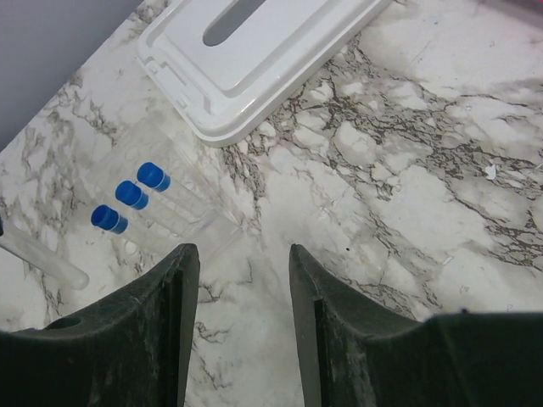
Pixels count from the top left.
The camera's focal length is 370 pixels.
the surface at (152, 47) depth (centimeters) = 39.8
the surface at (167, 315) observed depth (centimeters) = 9.6
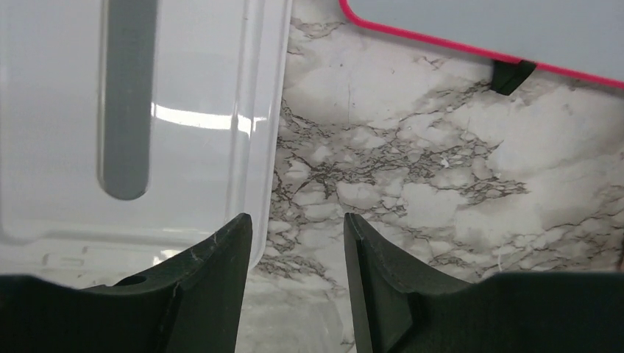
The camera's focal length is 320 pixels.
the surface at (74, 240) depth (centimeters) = 23.8
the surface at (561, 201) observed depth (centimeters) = 30.6
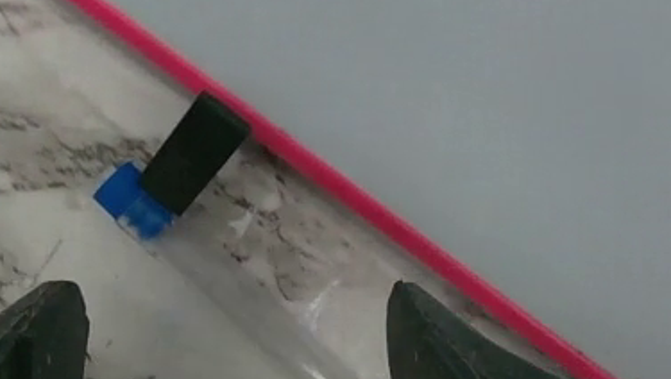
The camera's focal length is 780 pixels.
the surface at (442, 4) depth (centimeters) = 14.5
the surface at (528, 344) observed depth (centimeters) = 19.5
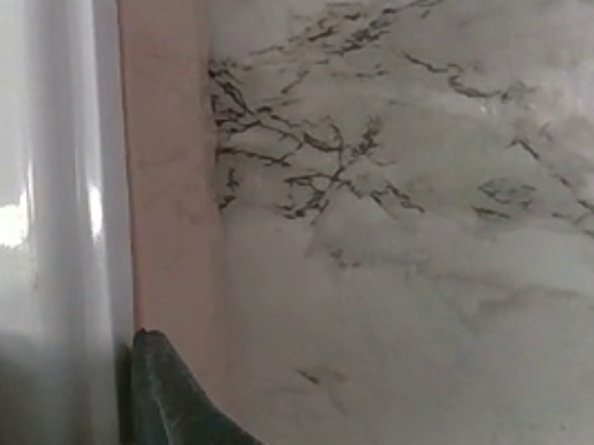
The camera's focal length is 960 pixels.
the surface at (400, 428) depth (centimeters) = 28.4
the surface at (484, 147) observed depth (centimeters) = 27.6
